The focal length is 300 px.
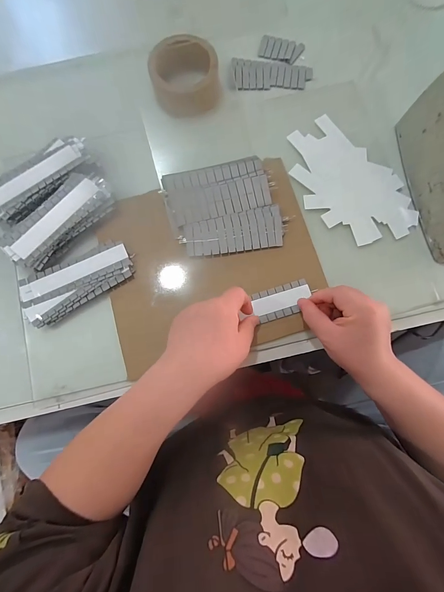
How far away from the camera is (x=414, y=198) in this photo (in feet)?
1.354

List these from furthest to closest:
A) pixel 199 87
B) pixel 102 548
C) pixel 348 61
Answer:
1. pixel 348 61
2. pixel 199 87
3. pixel 102 548

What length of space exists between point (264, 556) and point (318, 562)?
3.8cm

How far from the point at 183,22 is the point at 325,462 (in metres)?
0.657

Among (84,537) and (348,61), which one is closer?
(84,537)

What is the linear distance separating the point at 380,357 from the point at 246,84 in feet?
1.410

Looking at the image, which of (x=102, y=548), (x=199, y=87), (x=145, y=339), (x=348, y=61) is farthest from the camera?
(x=348, y=61)

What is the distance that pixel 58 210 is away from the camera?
37.5 cm

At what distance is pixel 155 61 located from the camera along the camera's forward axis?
411 mm

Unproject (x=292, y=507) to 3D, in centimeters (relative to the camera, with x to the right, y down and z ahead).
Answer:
(5.9, 17.6, 25.0)

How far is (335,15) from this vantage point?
1.693 ft

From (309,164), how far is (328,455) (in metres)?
0.362

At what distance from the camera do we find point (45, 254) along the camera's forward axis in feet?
1.242

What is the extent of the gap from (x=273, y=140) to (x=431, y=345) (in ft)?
1.327

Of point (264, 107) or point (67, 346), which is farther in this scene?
point (264, 107)

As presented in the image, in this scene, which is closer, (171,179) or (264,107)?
(171,179)

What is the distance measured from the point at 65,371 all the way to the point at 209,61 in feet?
1.487

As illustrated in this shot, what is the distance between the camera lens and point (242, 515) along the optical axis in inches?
9.63

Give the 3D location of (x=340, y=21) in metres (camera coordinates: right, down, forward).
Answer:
(0.203, -0.471, 0.516)

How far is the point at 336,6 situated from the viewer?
512 mm

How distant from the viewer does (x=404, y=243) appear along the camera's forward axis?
40.1cm

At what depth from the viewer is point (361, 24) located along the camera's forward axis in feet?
1.660

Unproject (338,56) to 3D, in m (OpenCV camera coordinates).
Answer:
(0.203, -0.419, 0.526)
